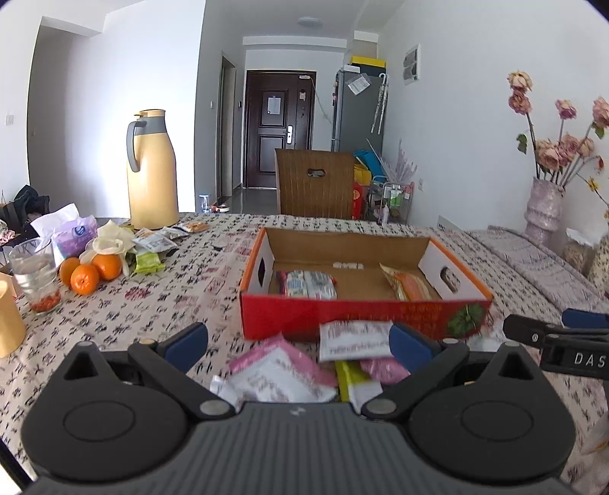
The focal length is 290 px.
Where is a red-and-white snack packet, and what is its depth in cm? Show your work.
Pixel: (306, 284)
Edge pixels: (280, 282), (334, 286)
Apparent span = √((334 − 280)² + (286 − 282)²) = 54 px
True span ≈ 7.8 cm
Depth = focal length × true span / apparent span = 290 × 7.8 / 54 = 41.9 cm
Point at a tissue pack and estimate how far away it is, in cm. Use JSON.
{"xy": [72, 232], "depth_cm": 40.9}
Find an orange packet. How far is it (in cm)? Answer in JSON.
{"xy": [411, 286], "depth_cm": 42.2}
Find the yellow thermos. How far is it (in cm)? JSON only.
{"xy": [152, 171], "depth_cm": 61.0}
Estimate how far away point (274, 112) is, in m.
4.358
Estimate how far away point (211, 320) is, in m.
0.360
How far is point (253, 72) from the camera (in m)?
4.038
